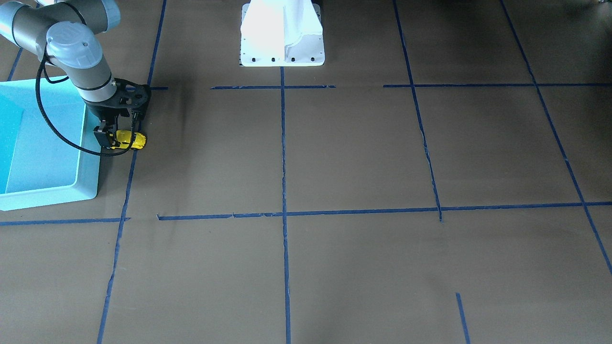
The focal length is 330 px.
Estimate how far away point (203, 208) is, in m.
0.835
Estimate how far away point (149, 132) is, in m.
0.913
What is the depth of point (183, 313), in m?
0.730
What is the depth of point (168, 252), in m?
0.782
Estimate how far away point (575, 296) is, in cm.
78.3
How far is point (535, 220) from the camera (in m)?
0.854
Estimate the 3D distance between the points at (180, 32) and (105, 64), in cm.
48.0
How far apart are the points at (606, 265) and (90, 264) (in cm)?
123.9
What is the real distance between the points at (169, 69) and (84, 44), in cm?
43.2
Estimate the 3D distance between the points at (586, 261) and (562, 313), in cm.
15.4
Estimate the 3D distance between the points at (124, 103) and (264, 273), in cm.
49.1
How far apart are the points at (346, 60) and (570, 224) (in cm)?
76.7
